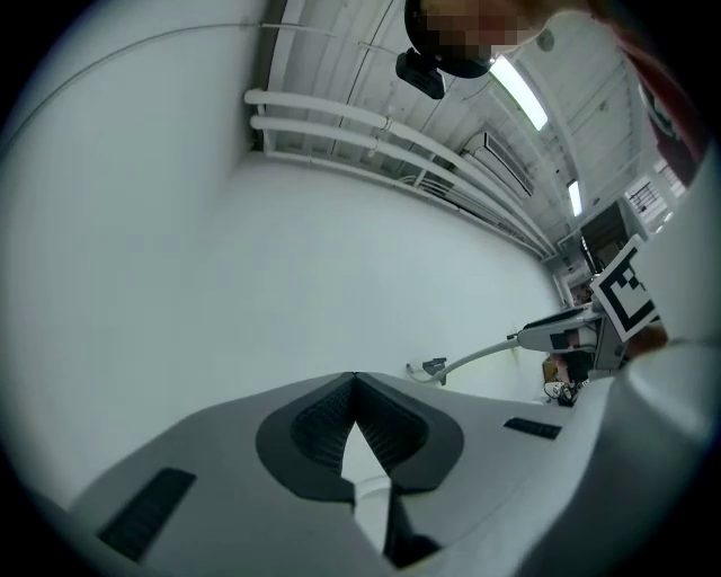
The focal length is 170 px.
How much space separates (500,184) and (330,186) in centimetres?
190.1

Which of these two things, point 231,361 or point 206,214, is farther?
point 206,214

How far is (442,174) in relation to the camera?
1.275 metres

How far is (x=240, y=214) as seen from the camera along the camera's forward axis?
793 millimetres

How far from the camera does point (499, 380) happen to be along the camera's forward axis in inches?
35.97

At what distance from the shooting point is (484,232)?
6.032 ft

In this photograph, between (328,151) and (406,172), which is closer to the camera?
(328,151)

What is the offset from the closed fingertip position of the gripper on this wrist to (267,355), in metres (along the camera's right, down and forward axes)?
(-0.356, 0.203, 0.474)

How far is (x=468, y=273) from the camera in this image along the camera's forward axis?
4.170 ft

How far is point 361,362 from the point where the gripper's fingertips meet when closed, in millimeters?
640

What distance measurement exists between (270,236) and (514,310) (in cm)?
214.3

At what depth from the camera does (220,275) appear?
637 millimetres

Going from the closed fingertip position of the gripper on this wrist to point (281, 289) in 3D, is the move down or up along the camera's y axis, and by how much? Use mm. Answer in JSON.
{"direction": "up", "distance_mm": 53}

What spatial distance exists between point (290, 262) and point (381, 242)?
569 mm

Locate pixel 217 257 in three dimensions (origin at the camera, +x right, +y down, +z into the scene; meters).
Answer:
(-0.661, -0.148, 0.662)

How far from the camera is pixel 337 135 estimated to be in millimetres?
942

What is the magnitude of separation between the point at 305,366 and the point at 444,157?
1.765m

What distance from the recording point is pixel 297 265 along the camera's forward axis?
0.791m

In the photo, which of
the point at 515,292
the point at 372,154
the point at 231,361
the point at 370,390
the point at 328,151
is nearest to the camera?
the point at 370,390

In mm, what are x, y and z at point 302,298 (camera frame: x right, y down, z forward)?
(-247, 41, 731)

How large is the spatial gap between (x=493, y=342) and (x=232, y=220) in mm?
1883

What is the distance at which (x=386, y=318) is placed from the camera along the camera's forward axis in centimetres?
83.2

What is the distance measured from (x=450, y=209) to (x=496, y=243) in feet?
2.771

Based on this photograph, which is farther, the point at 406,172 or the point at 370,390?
the point at 406,172

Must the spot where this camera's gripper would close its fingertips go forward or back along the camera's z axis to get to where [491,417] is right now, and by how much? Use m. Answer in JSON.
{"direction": "back", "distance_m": 0.061}

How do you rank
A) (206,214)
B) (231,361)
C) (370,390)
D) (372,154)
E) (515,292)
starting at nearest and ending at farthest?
(370,390) < (231,361) < (206,214) < (372,154) < (515,292)

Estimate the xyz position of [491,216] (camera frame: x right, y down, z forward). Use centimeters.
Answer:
(184.8, -100.0, 190.4)
